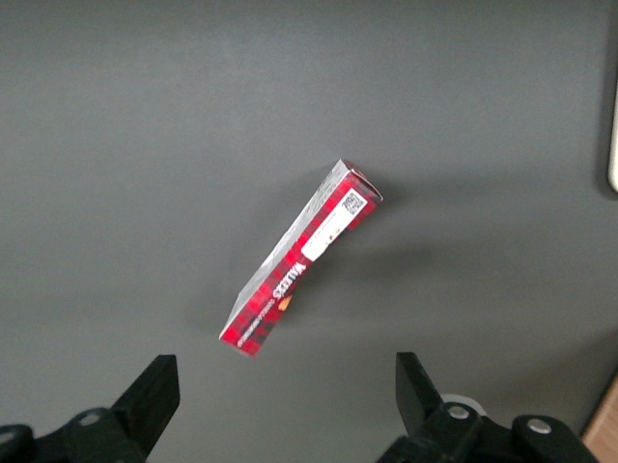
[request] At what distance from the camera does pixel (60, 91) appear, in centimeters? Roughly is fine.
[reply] The distance from the camera to pixel (60, 91) is 40 cm.
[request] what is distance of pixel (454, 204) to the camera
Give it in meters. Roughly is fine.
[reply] The z-distance from the camera to pixel (454, 204) is 0.43 m.
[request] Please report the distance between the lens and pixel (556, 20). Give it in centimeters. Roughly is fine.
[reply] Seen from the camera, pixel (556, 20) lies at a depth of 37 cm.
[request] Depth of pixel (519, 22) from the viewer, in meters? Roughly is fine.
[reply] From where the picture was taken, pixel (519, 22) is about 0.38 m away.
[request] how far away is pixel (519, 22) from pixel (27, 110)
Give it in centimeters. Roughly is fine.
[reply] The direct distance between pixel (27, 110) and pixel (519, 22) works out to 53 cm.
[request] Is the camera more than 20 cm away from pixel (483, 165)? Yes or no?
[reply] yes
